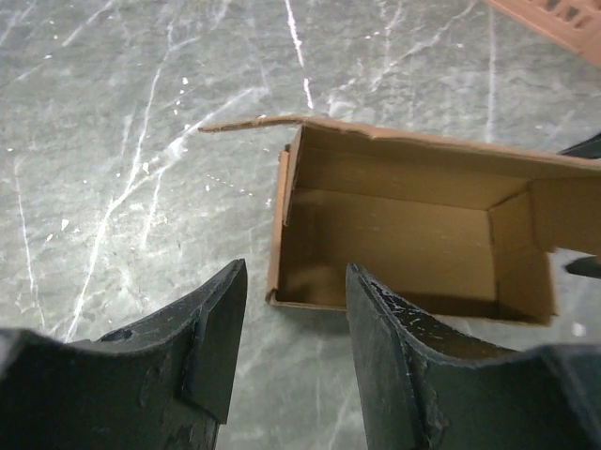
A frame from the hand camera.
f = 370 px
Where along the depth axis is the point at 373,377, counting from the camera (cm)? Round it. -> 10
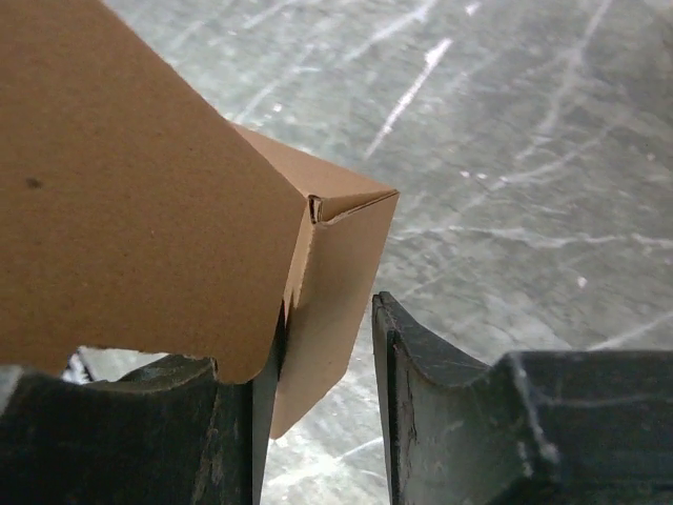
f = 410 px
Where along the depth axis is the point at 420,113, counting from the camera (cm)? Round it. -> 29
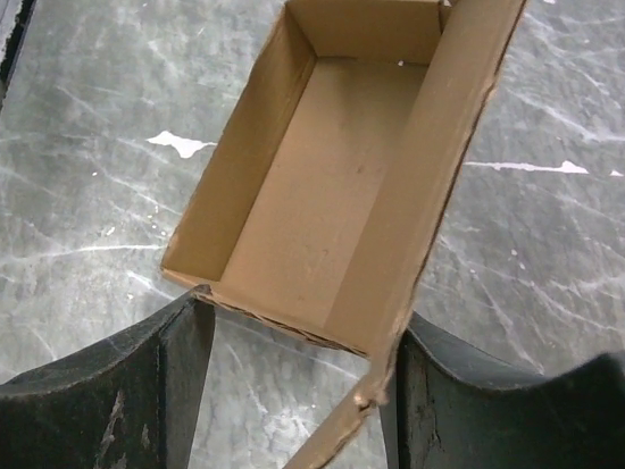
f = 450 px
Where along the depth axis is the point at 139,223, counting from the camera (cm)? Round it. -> 29
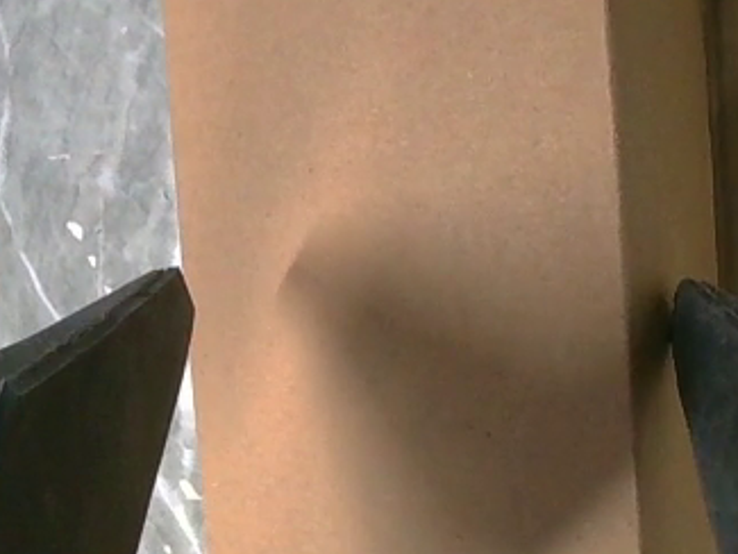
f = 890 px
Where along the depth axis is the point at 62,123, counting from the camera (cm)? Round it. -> 27
